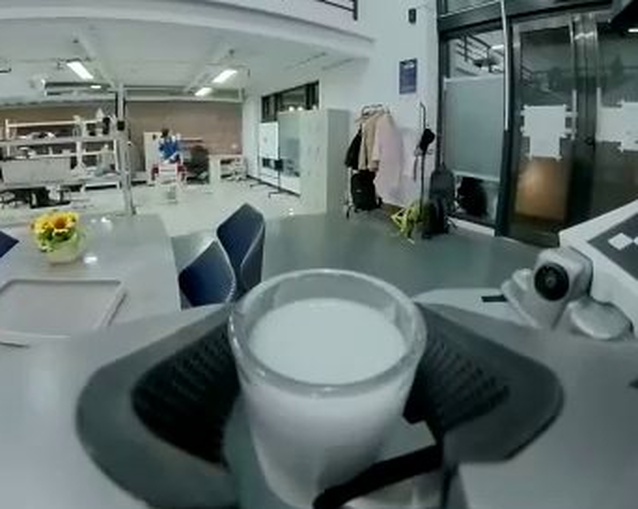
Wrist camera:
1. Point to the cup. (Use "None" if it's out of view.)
(327, 373)
